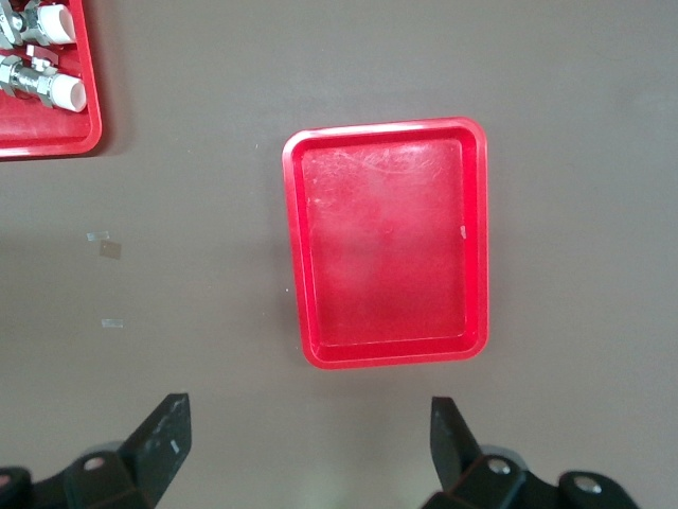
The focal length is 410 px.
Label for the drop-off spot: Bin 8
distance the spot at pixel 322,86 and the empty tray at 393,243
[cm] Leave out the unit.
23.1
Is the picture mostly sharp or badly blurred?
Mostly sharp
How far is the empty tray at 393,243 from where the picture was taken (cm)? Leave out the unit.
58.0
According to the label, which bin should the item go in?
Bin 8
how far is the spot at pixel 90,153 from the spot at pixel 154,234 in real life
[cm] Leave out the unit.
13.7
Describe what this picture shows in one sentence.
An empty red tray lies on a grey surface, with part of another red tray holding metal fittings with white ends at the top left and two black gripper fingers at the bottom.
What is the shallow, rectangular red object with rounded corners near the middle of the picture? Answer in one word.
Tray
